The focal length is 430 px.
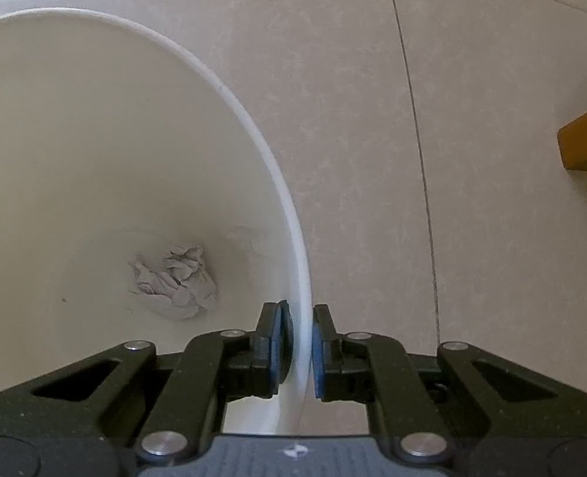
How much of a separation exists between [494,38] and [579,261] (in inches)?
11.58

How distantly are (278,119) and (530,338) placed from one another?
35.1cm

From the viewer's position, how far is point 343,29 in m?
0.45

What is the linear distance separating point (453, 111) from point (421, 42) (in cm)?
9.1

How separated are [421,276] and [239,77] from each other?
261 millimetres

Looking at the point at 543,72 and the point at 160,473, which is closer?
the point at 160,473

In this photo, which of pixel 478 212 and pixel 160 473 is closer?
pixel 160 473

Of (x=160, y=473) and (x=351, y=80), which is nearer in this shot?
(x=160, y=473)

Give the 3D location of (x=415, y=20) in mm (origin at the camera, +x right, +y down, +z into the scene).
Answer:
(145, -253, 469)

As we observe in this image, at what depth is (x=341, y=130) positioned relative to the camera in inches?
16.86

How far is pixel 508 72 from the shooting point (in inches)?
18.93

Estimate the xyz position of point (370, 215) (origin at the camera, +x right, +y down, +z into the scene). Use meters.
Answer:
(0.073, -0.021, 0.419)

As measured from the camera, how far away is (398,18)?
0.47 metres

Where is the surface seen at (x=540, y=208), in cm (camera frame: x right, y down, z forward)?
(28.1, -3.0, 45.7)

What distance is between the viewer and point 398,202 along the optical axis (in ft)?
1.40

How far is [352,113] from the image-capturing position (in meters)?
0.43

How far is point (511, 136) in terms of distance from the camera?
1.526 ft

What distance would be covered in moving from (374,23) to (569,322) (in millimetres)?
407

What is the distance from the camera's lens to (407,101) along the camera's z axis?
1.466 ft

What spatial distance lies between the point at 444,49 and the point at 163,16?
319 mm

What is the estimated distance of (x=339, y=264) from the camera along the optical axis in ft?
1.33
